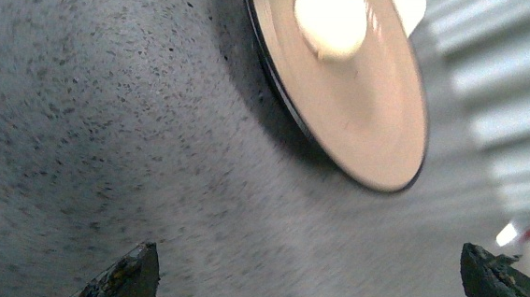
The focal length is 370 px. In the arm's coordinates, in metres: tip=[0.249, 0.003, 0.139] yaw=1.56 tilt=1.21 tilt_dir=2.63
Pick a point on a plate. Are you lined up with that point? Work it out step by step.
Plate: pixel (370, 121)
Going straight down, the gripper lands at: (113, 282)
Offset right in the picture ≈ 0.180 m
Offset up in the picture ≈ 0.154 m
Picture right, in the arm's axes = (cos(yaw), sin(yaw)) = (cos(1.56), sin(1.56)) = (0.011, 1.000)
Picture up, in the arm's axes = (-sin(yaw), cos(yaw)) = (-1.000, 0.011)
Move = offset right * picture right + offset up * picture up = 0.180 * (0.011, 1.000) + 0.154 * (-1.000, 0.011) = (-0.152, 0.182) m
Goal = tip + move = (0.249, 0.003) + (-0.152, 0.182) = (0.097, 0.185) m
Distance to move = sqrt((-0.152)^2 + 0.182^2) = 0.237 m
Lined up (within 0.02 m)? 0.237 >= 0.02, so no
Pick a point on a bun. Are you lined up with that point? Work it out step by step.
Bun: pixel (330, 17)
Going straight down, the gripper lands at: (113, 282)
Offset right in the picture ≈ 0.080 m
Offset up in the picture ≈ 0.177 m
Picture right, in the arm's axes = (cos(yaw), sin(yaw)) = (cos(1.56), sin(1.56)) = (0.011, 1.000)
Picture up, in the arm's axes = (-sin(yaw), cos(yaw)) = (-1.000, 0.011)
Move = offset right * picture right + offset up * picture up = 0.080 * (0.011, 1.000) + 0.177 * (-1.000, 0.011) = (-0.176, 0.082) m
Goal = tip + move = (0.249, 0.003) + (-0.176, 0.082) = (0.073, 0.085) m
Distance to move = sqrt((-0.176)^2 + 0.082^2) = 0.194 m
Lined up (within 0.02 m)? 0.194 >= 0.02, so no
